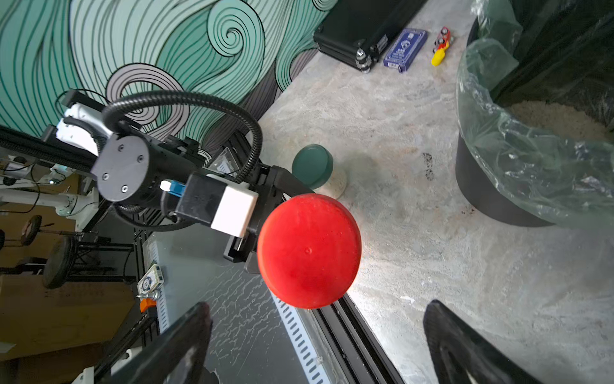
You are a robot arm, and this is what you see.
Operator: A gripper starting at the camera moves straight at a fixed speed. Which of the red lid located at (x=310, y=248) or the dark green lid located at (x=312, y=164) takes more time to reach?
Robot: the dark green lid
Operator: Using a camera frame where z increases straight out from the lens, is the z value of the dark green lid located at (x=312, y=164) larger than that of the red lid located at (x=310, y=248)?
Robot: yes
